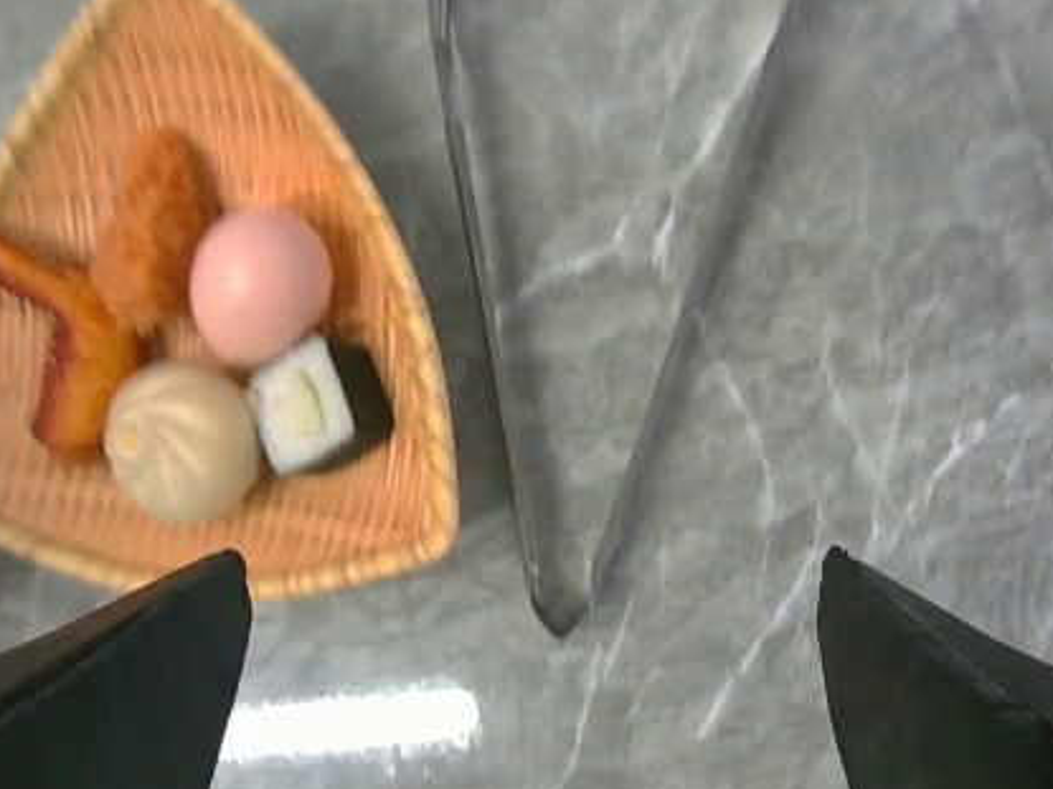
open gripper how much for the pink ball at (x=265, y=275)? [meters] about 0.047 m
I'm wondering whether the food at (x=178, y=440) is less wide than 0.03 m. Return a boolean. false
